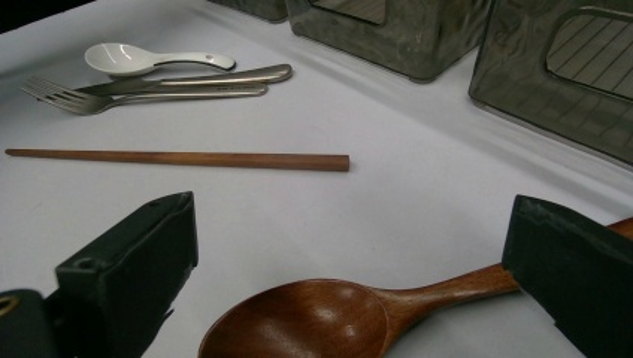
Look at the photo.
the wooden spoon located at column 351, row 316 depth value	114mm
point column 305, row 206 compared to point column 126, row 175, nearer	point column 305, row 206
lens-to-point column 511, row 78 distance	167mm
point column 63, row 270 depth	51mm
